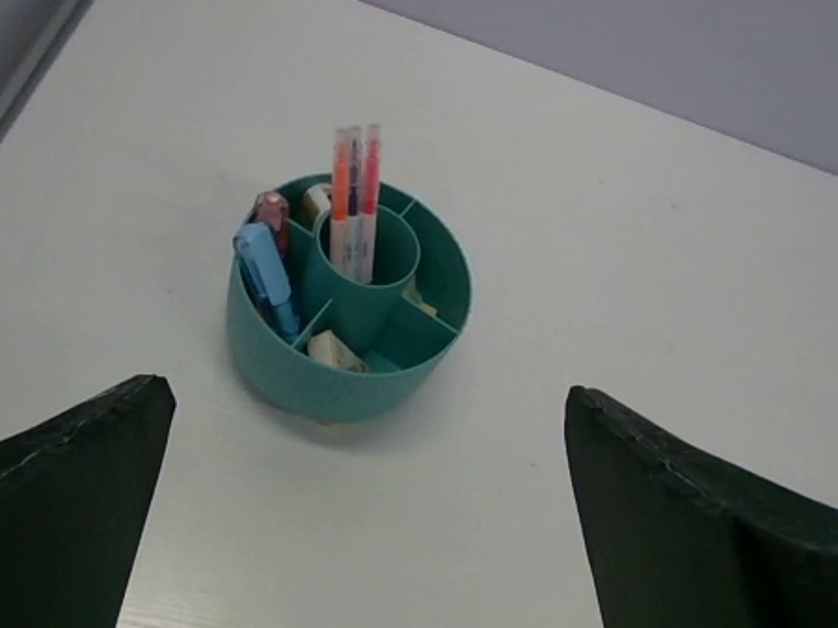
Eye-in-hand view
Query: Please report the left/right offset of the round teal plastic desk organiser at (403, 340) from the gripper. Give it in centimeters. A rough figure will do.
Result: 1 centimetre to the right
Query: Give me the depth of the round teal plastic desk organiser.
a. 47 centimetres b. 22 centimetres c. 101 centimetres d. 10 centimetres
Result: a. 47 centimetres
